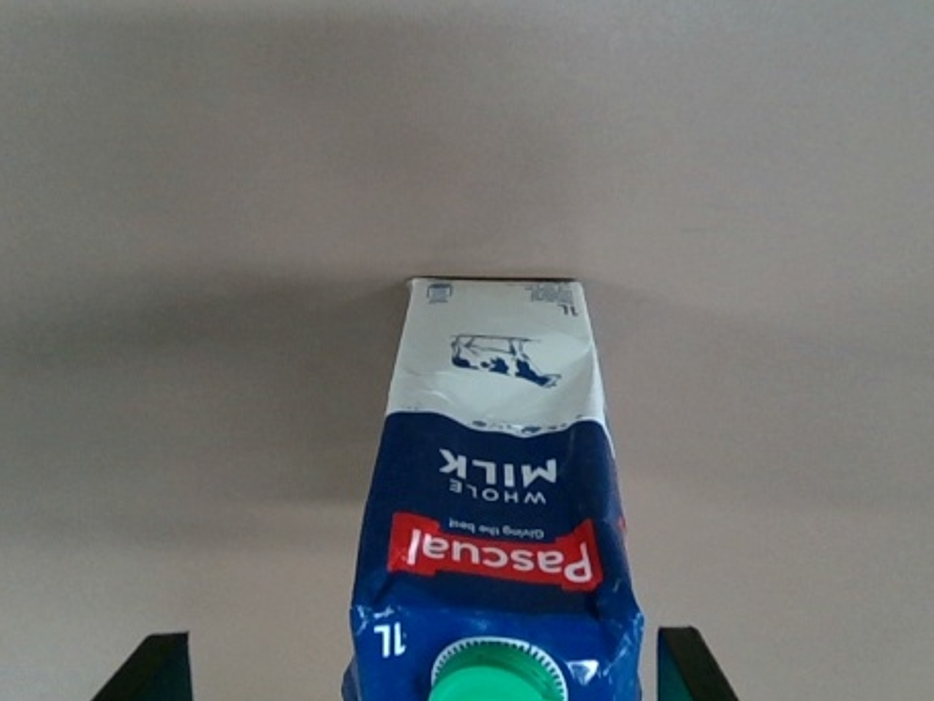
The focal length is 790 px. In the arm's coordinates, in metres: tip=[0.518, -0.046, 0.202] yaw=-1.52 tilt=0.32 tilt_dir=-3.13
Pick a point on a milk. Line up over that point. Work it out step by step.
Milk: at (495, 597)
Spot straight below the gripper: (440, 440)
Error right in the image ≈ 0.016 m
Error up in the image ≈ -0.010 m
Image right, in the arm's axes = (cos(yaw), sin(yaw)) = (cos(-1.52), sin(-1.52)) = (0.051, -0.999)
Image up, in the arm's axes = (-sin(yaw), cos(yaw)) = (0.999, 0.051)
Move = error right · image right + error up · image up = 0.016 · (0.051, -0.999) + (-0.010) · (0.999, 0.051) = (-0.009, -0.016) m
Goal = tip + move = (0.518, -0.046) + (-0.009, -0.016) = (0.509, -0.062) m
Distance to move = √((-0.009)² + (-0.016)²) = 0.018 m
Lined up before moving (within 0.02 m)? 0.018 < 0.02, so yes
